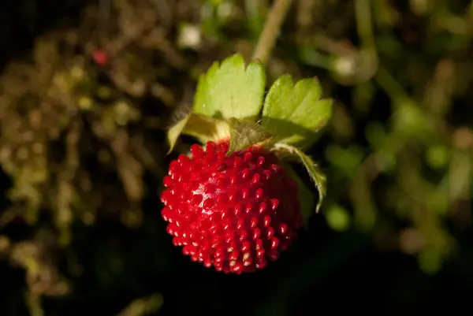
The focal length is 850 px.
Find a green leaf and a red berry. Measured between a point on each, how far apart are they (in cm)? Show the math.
Green leaf: pixel (296, 110), depth ≈ 7.3 cm
Red berry: pixel (230, 206), depth ≈ 7.1 cm
Gap across the image ≈ 1.0 cm
Depth gap = 7.3 - 7.1 = 0.2 cm
Distance = √(gap across the image² + depth gap²) = √(1.0² + 0.2²) = 1.0 cm
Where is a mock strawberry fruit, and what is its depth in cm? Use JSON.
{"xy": [244, 166], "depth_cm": 7.2}
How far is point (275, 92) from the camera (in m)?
0.07
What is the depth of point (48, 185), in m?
0.09
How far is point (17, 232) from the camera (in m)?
0.09
